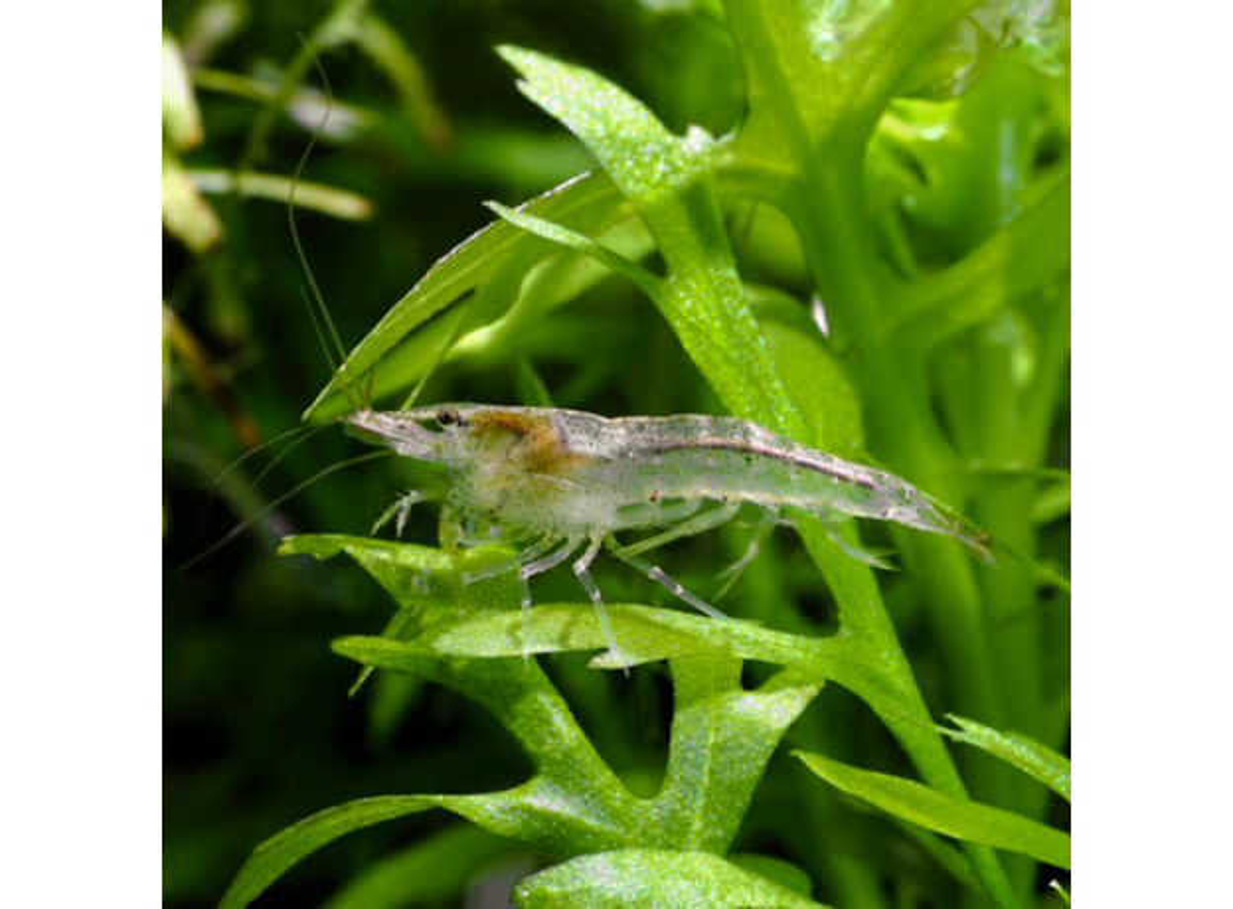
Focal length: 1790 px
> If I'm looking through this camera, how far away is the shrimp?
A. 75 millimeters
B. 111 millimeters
A
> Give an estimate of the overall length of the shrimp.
27 millimeters
